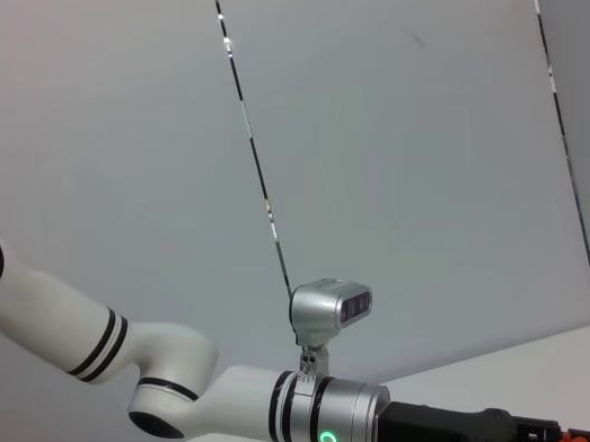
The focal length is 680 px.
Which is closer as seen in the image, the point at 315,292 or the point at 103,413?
the point at 315,292

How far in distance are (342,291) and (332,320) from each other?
0.03 m

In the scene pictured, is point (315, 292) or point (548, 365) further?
point (548, 365)

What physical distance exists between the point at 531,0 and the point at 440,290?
0.39 meters

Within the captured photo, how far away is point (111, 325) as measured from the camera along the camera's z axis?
21.55 inches

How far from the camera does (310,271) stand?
857 mm

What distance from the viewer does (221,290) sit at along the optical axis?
846mm

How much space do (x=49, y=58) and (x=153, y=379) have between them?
0.42 metres

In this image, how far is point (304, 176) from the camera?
0.84m

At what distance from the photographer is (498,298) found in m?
0.89

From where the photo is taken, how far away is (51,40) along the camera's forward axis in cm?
79.2

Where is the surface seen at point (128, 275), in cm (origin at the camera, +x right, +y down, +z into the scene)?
(-20.0, 6.6, 82.8)

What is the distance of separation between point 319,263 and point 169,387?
0.34 m

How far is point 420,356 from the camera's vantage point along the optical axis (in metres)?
0.89

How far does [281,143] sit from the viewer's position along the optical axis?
2.748 ft

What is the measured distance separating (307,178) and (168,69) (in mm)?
210

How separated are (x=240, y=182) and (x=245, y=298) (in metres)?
0.14

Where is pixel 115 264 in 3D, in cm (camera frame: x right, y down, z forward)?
(-21.4, 5.2, 82.5)

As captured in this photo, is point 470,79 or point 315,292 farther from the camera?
point 470,79

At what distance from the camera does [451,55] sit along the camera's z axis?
0.85 m

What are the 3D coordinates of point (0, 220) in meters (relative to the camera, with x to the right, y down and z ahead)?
(-0.338, -0.001, 0.802)
